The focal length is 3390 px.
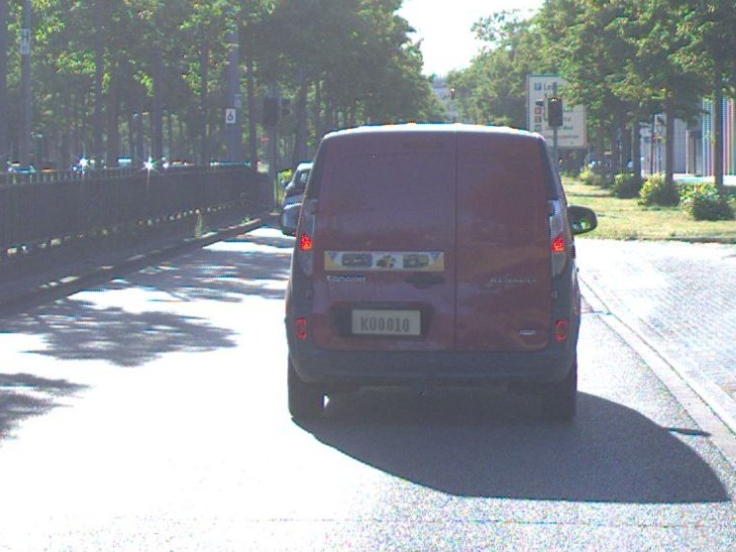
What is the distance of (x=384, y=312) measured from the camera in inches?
760

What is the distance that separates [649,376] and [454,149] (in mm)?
5019

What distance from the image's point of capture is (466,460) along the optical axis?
17.6 m

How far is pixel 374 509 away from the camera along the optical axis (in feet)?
49.7

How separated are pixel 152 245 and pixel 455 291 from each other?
28.2 metres

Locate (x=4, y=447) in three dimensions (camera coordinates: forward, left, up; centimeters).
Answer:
(1805, 192, -90)

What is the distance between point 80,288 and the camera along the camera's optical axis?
36.6 metres

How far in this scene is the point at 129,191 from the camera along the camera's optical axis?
47.9 meters

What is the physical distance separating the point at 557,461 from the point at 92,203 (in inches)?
1038

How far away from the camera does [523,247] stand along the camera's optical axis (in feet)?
63.6

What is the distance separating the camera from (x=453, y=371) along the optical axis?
63.4ft

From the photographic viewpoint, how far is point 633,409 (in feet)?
68.8

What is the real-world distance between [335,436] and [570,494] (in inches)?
128

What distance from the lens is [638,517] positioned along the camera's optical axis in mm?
15255

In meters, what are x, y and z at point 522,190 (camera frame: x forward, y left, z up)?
(19.35, -0.88, 0.48)

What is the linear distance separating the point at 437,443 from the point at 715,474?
2017 mm

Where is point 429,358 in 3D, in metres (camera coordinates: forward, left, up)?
(19.32, -0.35, -0.46)
